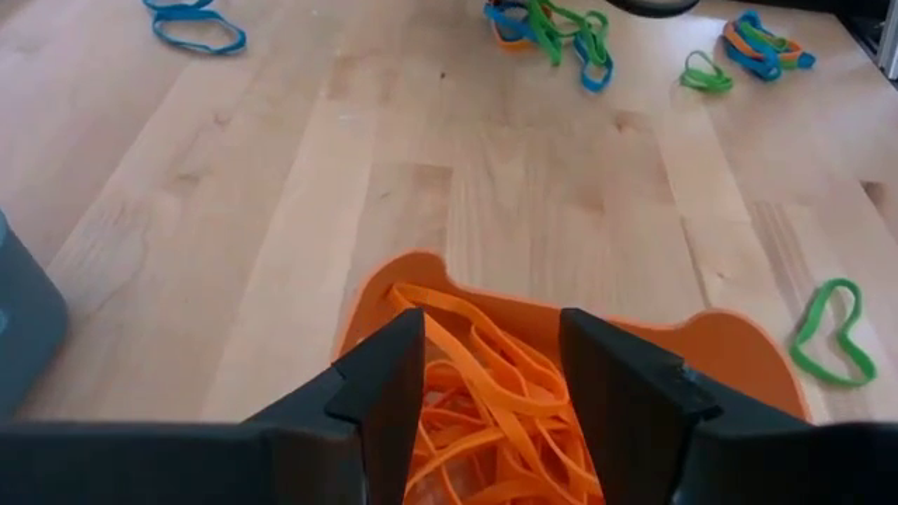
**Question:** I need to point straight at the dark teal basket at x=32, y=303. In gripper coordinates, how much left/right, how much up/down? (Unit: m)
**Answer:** 0.170 metres to the left and 0.020 metres down.

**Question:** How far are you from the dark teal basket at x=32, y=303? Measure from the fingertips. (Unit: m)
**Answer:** About 0.181 metres.

